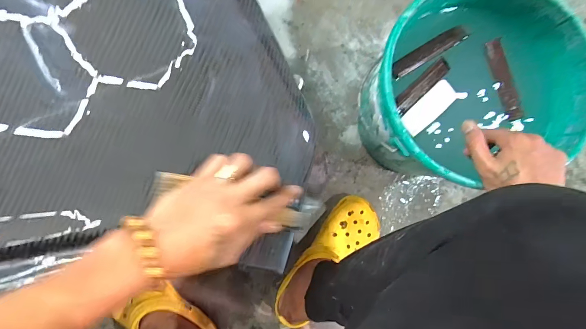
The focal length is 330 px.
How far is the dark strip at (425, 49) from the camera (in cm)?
48.0
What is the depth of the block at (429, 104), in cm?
46.4
